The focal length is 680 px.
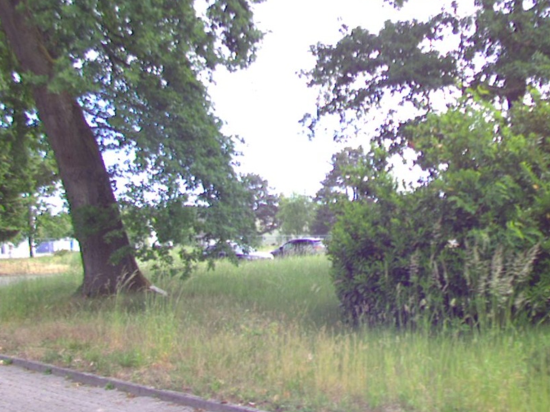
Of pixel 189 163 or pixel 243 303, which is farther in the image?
pixel 243 303

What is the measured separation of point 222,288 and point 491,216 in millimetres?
8364

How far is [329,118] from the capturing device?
64.5 feet

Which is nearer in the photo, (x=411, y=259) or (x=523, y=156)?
(x=523, y=156)

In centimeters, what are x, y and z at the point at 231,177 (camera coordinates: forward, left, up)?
(1539, 95, 61)

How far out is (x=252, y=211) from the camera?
14.2 meters

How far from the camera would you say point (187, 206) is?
12018 mm

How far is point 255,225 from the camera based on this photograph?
49.6ft

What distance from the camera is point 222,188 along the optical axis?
1361cm

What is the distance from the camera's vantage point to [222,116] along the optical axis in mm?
15163

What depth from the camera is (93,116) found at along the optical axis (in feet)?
45.4

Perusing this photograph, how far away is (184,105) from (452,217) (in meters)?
6.90

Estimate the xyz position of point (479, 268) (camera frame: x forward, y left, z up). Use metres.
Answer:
(9.07, -2.82, -0.82)

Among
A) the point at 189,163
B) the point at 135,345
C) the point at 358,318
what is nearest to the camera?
the point at 135,345

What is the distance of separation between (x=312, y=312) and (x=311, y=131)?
1285 cm

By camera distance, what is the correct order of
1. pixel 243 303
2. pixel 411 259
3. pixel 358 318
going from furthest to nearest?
pixel 243 303
pixel 358 318
pixel 411 259

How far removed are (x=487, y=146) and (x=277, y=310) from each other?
18.0 feet

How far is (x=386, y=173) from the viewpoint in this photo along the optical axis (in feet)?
32.1

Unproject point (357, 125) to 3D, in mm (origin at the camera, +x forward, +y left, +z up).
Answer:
(24627, -3031, 2856)

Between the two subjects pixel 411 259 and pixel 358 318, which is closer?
pixel 411 259

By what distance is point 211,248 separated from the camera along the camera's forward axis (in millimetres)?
12962

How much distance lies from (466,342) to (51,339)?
221 inches

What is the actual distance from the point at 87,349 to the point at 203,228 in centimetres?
453
